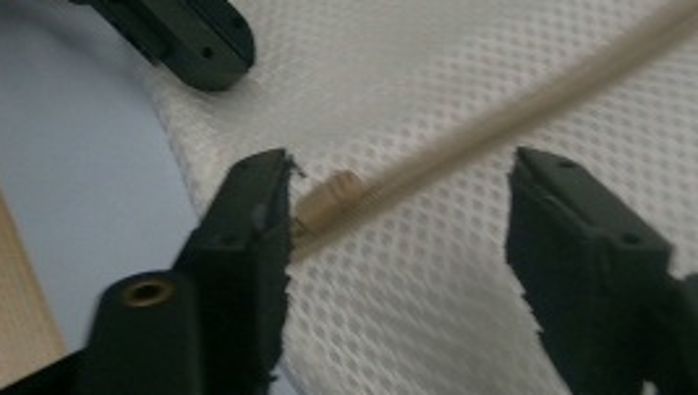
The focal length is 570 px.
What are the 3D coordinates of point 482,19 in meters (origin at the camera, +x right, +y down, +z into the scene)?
(0.038, -0.050, 0.157)

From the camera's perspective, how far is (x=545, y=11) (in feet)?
0.506

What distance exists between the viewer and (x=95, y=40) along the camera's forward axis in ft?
0.587

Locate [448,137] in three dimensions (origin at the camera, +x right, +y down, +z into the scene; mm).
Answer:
(25, -15, 141)

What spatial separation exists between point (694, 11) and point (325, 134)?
10.4cm

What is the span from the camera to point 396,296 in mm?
127

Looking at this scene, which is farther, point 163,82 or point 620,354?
point 163,82

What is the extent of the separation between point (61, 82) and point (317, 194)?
97 mm

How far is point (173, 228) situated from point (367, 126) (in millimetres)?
57

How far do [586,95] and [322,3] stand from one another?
0.081 m

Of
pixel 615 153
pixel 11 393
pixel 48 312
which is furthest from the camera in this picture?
pixel 48 312

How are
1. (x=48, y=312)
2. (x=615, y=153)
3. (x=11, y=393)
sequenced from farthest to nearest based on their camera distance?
(x=48, y=312) → (x=615, y=153) → (x=11, y=393)

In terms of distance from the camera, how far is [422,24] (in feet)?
0.525

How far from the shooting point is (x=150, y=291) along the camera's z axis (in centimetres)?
7.0

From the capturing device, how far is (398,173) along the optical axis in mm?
138

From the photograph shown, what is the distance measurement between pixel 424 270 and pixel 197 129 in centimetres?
7.4

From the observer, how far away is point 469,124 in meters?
0.142

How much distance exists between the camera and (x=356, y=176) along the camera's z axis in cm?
13.9

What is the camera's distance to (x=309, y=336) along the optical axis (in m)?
0.128

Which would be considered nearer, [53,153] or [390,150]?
[390,150]

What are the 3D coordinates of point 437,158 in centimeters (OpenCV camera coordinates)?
(2.2, -1.0, 13.9)

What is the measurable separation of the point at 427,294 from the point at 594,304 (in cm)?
5.7

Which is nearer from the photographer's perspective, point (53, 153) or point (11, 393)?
point (11, 393)
